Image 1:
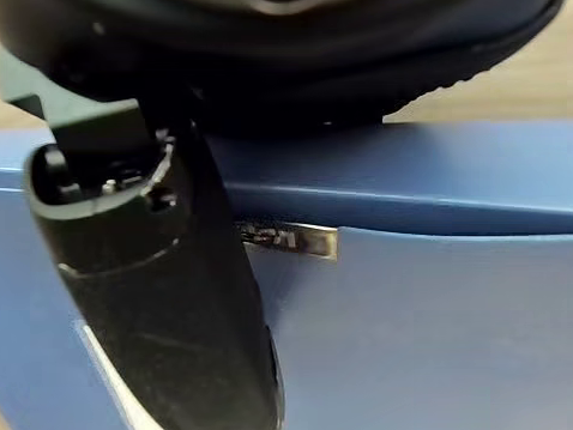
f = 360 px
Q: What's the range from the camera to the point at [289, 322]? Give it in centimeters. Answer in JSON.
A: {"result_cm": 10.1}
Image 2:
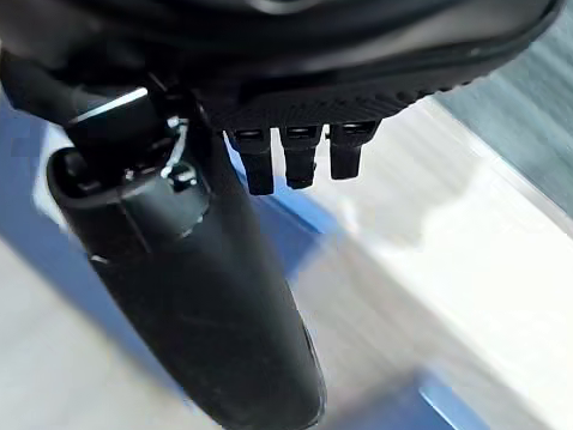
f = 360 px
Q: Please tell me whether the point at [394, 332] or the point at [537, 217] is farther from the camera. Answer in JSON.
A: {"result": "point at [394, 332]"}
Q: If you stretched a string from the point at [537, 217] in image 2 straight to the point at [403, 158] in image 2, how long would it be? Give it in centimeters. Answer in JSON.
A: {"result_cm": 7.7}
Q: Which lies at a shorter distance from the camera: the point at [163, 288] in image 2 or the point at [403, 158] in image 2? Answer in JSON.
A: {"result": "point at [163, 288] in image 2"}
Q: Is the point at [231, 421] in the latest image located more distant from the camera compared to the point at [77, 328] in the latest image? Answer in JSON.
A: {"result": false}
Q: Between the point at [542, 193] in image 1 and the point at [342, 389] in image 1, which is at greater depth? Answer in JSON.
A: {"result": "point at [342, 389] in image 1"}
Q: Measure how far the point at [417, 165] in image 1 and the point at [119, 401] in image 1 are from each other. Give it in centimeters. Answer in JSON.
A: {"result_cm": 14.0}
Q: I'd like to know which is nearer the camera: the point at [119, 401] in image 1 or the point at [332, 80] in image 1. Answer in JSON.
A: {"result": "point at [332, 80] in image 1"}
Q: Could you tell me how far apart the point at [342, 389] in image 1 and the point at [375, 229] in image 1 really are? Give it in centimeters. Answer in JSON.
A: {"result_cm": 5.9}
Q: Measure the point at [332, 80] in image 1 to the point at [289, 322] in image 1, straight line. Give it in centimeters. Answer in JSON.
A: {"result_cm": 6.5}
